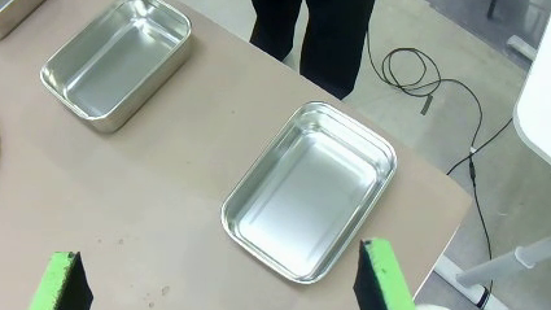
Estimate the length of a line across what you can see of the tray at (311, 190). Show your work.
Real size ≈ 13.7 cm
Edges: (260, 155), (359, 227)
Size in pixels = √((359 - 260)² + (227 - 155)²) = 122 px
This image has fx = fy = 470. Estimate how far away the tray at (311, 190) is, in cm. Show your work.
Depth = focal length × real size / size in pixels = 470 × 13.7 / 122 = 52.8 cm
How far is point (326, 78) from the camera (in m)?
1.342
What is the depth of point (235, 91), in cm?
59.1
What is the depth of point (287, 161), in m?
0.540
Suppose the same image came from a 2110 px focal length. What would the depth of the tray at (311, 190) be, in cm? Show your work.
Depth = focal length × real size / size in pixels = 2110 × 13.7 / 122 = 236.9 cm
